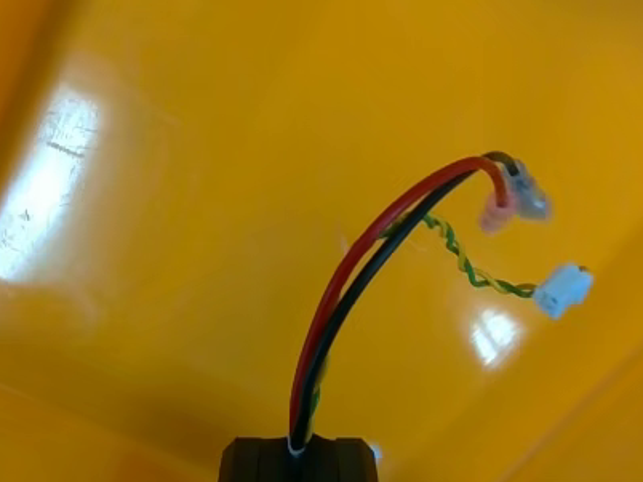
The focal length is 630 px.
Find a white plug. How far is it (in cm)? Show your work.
Pixel: (563, 287)
Endpoints: (544, 310), (584, 269)
Size in pixels = √((584 - 544)² + (310 - 269)²) = 57 px
Physical size ≈ 2.3 cm
Distance from the camera = focal length · physical size / size in pixels = 630 · 2.3 / 57 = 25.4 cm
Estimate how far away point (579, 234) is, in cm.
24.1
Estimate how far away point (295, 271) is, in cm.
25.0
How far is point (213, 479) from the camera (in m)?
0.30
